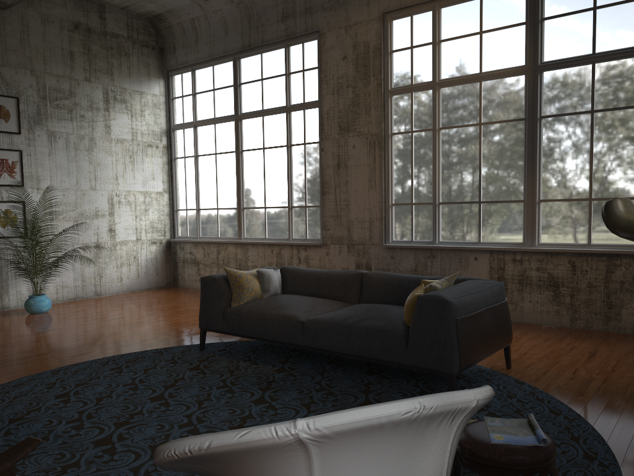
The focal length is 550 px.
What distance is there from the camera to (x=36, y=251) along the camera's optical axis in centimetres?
906

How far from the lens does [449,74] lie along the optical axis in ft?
24.7

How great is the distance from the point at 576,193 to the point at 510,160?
920mm

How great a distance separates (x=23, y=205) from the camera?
816cm

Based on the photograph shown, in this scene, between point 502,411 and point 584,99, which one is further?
point 584,99

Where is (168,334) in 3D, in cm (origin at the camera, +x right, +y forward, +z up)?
(-182, 675, -97)

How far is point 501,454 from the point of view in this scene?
2.28 meters

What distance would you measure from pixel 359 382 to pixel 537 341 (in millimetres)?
2499

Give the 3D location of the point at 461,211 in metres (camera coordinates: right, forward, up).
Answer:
(1.99, 7.57, 0.62)

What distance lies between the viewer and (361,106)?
8.31m

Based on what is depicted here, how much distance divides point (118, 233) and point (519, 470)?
30.6ft

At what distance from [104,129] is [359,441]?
32.6ft

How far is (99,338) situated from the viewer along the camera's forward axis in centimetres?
665

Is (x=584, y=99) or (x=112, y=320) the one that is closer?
(x=584, y=99)

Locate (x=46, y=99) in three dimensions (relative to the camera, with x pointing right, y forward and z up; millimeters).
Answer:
(-4496, 9110, 2591)

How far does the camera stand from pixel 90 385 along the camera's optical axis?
15.6 ft

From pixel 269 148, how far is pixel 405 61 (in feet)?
9.34

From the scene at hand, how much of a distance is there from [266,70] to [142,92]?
2.73 m

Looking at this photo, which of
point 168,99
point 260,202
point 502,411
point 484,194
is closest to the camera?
point 502,411

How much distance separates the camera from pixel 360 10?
8.21 metres

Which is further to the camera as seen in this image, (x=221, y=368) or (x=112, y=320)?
(x=112, y=320)

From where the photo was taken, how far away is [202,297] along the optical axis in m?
5.79

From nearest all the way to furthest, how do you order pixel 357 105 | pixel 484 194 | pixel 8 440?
pixel 8 440 < pixel 484 194 < pixel 357 105
